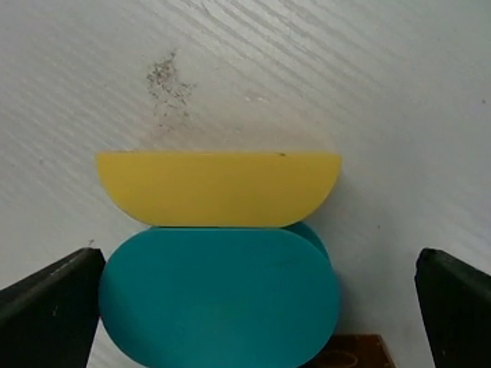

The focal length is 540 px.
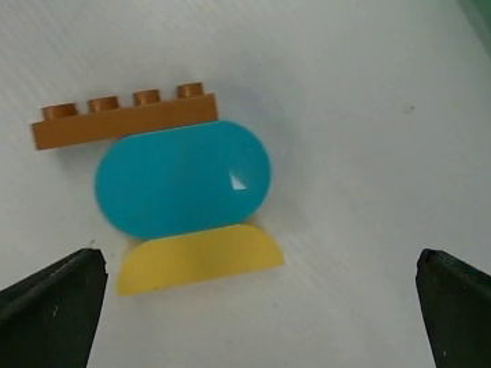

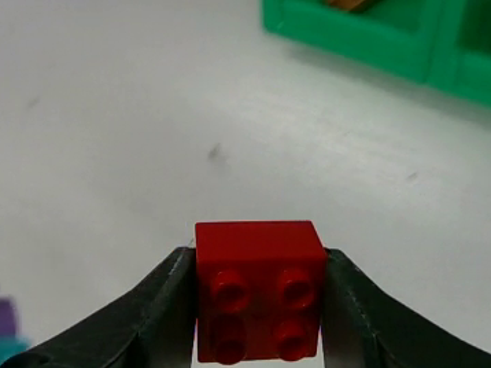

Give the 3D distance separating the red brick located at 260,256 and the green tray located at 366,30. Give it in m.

0.238

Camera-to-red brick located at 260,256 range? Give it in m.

0.127

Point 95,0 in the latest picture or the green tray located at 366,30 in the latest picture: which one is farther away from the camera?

point 95,0 in the latest picture

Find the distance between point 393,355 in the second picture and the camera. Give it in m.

0.252

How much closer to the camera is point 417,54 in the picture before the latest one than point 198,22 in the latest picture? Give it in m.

0.205

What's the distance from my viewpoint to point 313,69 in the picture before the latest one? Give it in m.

0.223

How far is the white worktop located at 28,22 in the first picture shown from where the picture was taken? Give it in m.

0.169

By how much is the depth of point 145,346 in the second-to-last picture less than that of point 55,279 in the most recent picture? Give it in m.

0.198

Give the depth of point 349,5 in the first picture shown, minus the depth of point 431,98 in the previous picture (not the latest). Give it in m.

-0.071

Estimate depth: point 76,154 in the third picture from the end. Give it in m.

0.171

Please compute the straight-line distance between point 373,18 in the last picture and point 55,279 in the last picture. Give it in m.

0.311

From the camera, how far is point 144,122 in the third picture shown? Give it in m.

0.431

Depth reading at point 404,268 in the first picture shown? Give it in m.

0.165

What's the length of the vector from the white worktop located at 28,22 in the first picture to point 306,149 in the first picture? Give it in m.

0.095

